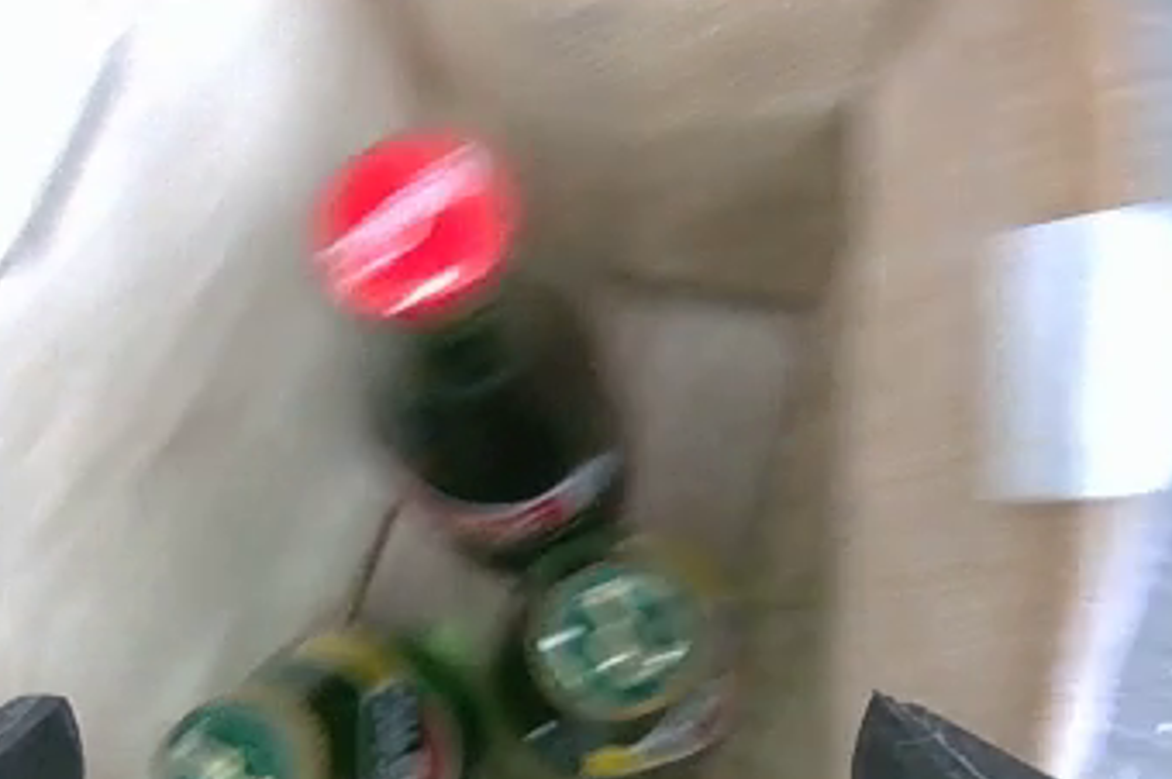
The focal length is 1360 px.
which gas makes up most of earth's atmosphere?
Nitrogen
How far should the jaws open to grab the red cap at pixel (x=418, y=229) in centimetres? No need to be exact. Leave out the unit.
3
Find the depth of the red cap at pixel (x=418, y=229). Measure in centimetres. No need to be exact. Leave out the unit.
19
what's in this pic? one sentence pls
A blurry view down into what looks like a cardboard box holding a few dark bottles, one with a red cap and two with green and gold caps.
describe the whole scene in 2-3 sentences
The camera looks down into what appears to be an open cardboard box with a few capped bottles standing in it. One bottle has a shiny red top, and the two nearer ones have green and gold tops. The image is motion-blurred, and dark gripper tips show at the bottom corners.
